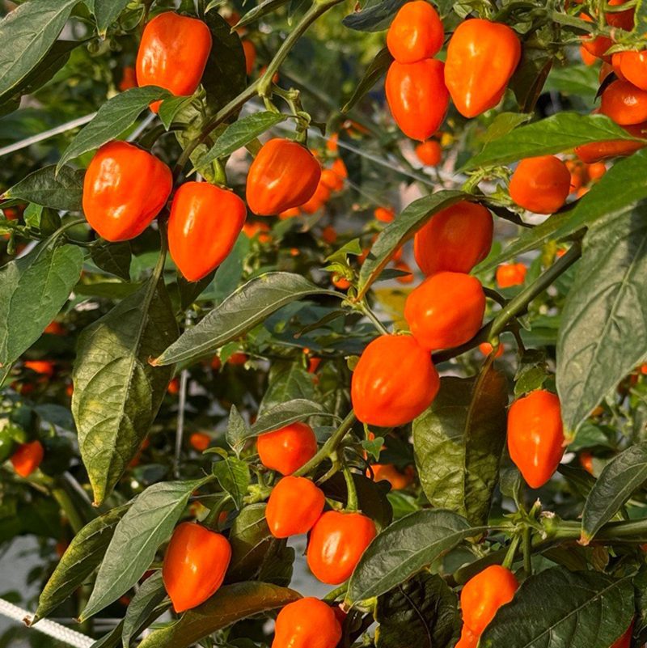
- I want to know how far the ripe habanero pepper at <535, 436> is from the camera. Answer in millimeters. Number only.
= 646
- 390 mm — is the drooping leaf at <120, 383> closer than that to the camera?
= No.
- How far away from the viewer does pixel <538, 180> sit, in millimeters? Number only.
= 643
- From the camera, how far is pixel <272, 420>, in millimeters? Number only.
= 712
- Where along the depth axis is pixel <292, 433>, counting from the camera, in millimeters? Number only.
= 709
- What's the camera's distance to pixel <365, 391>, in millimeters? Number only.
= 638
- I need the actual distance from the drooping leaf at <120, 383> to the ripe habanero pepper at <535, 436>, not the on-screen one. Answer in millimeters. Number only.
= 197
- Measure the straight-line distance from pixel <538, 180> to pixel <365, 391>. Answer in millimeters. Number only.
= 114
